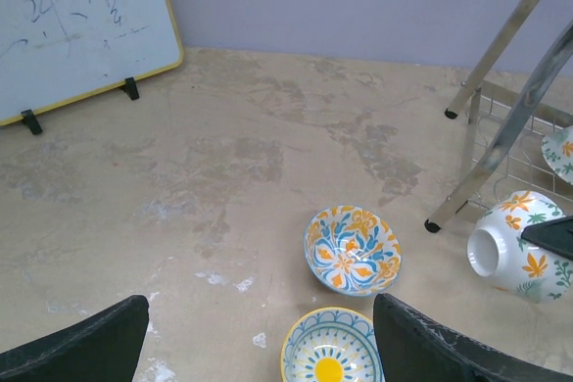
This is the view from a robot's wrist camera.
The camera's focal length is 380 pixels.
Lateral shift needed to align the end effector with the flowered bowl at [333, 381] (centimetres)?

About 6.6 centimetres right.

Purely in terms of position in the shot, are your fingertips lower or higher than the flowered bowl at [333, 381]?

In the shot, the fingertips appear higher than the flowered bowl at [333, 381].

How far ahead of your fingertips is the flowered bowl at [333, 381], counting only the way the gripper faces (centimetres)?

About 8.4 centimetres.

